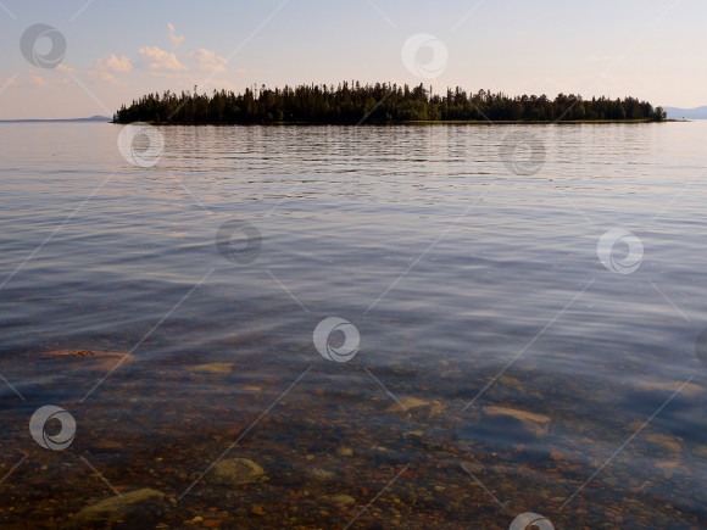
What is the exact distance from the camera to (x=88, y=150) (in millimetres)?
80461

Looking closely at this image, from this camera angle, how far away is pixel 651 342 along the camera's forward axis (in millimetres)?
9893

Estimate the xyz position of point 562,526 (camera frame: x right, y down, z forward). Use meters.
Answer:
(1.75, 2.19, 5.43)

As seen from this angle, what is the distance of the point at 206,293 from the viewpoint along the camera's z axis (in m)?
13.6

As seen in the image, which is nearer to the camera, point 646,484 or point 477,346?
point 646,484

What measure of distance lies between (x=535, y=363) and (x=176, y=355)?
5191 mm

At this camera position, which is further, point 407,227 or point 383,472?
point 407,227

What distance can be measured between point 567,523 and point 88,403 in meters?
5.65

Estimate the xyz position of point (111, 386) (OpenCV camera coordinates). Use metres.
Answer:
(-3.05, 1.54, 8.68)

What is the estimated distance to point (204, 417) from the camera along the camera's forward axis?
25.4 ft

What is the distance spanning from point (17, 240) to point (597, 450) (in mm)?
18342

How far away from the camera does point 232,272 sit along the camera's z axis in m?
15.6

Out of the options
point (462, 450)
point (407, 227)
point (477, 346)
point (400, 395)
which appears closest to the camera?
point (462, 450)

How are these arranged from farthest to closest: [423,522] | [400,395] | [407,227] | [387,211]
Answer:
[387,211], [407,227], [400,395], [423,522]

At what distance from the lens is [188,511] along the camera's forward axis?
5866 mm

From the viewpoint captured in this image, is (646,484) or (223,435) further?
(223,435)

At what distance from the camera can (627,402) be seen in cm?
780

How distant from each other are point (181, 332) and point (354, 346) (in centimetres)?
292

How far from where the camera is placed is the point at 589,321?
1109cm

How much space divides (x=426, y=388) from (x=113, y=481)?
3.78 meters

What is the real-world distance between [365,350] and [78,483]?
4.57 metres

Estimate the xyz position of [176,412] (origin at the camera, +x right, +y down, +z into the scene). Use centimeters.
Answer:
(-204, 171, 788)

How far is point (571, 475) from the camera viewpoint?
244 inches
